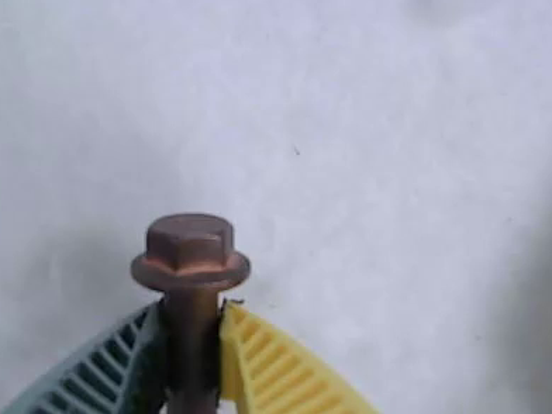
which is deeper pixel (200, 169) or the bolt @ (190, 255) pixel (200, 169)
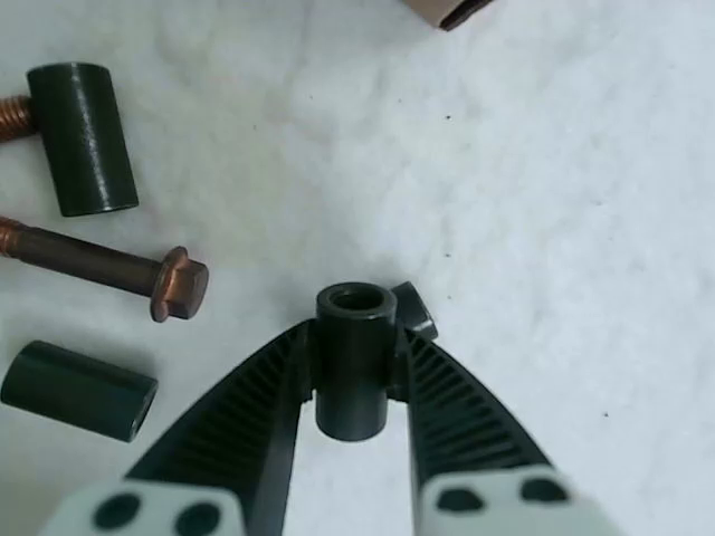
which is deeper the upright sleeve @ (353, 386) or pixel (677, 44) pixel (677, 44)
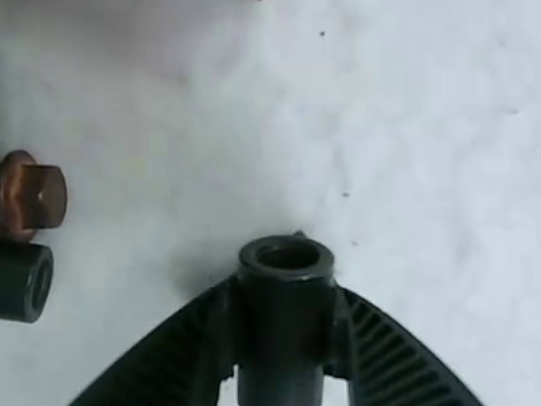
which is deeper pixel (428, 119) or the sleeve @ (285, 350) pixel (428, 119)
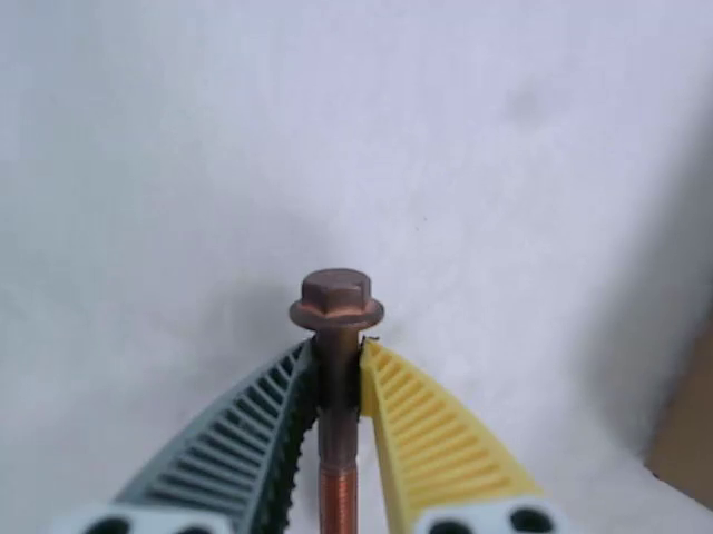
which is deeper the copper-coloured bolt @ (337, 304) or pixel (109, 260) pixel (109, 260)
